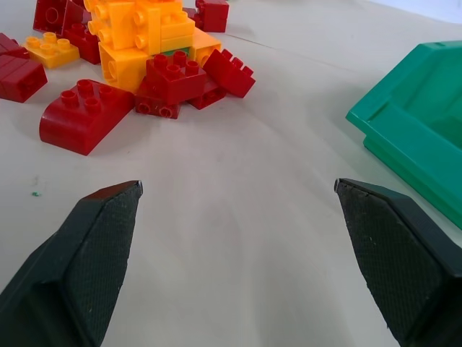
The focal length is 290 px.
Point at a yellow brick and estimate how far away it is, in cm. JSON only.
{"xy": [53, 52], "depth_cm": 21.6}
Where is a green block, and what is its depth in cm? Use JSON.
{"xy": [409, 116], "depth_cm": 18.6}
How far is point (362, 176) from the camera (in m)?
0.193
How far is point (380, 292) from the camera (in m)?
0.076
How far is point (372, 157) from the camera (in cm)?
20.8
